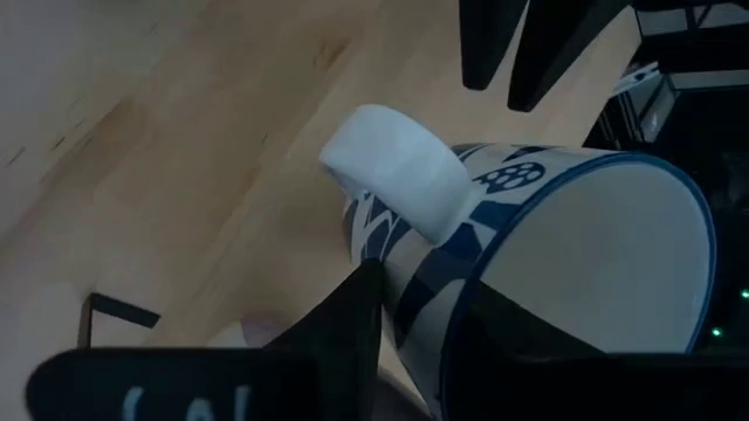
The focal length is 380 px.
Tell me whether the jaws would still fall short of the blue floral mug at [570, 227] once pushed 3 cm along their axis.
No.
In the wrist-mounted camera's picture, how far above or below the tool's aim does the blue floral mug appear?
Up 1.1 cm.
In which lateral direction, left or right, does the blue floral mug sit relative to the gripper?
Right.
